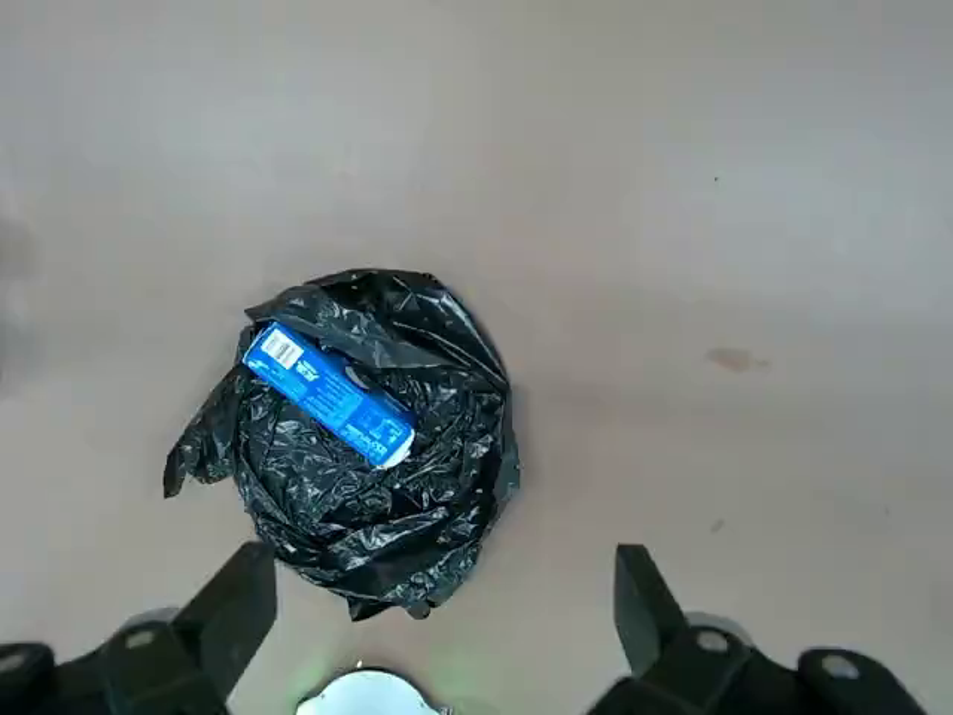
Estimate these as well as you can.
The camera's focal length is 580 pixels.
What lateral offset separates the blue packet located at (328,395) from the gripper's fingertips, in mm? Number only. Count right as positive.
-148

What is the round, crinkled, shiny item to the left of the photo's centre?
It is a bin lined with a black plastic bag, or the bag itself.

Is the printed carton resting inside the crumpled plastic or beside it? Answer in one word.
Inside

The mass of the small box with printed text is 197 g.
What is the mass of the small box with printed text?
The small box has a mass of 197 g.

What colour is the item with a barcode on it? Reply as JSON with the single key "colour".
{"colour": "blue"}

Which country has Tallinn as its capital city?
Tallinn is the capital city of Estonia.

